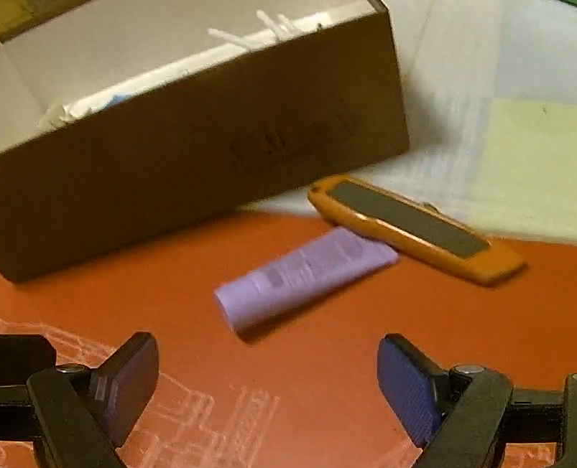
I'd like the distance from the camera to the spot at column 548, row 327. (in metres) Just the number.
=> 0.272
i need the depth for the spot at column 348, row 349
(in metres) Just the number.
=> 0.301
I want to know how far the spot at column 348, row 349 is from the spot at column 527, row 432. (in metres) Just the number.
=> 0.220
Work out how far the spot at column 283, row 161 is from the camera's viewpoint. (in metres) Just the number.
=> 0.366
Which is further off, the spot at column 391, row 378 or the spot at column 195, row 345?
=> spot at column 195, row 345
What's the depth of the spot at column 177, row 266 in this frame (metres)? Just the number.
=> 0.375
